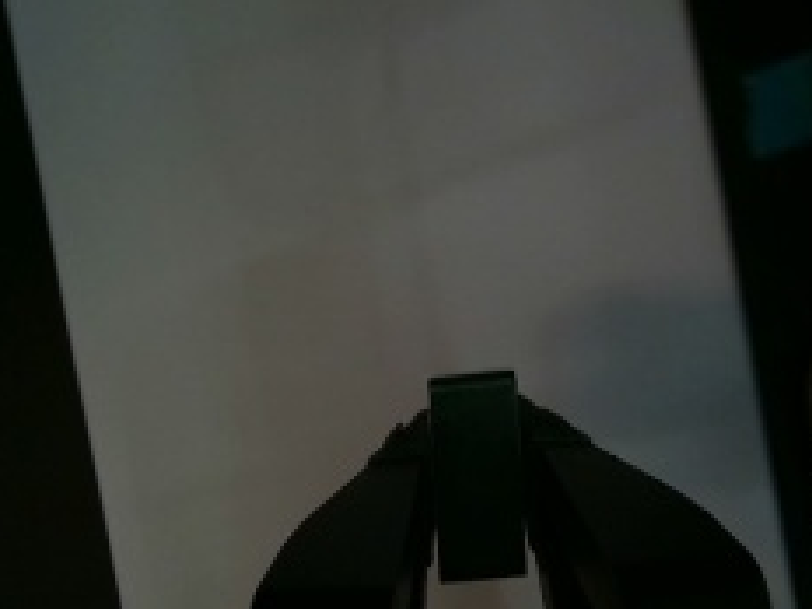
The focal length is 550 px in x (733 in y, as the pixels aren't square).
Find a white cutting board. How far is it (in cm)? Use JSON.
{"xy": [295, 180], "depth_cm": 23.8}
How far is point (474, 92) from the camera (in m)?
0.227
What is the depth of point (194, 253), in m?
0.246
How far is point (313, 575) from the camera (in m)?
0.077
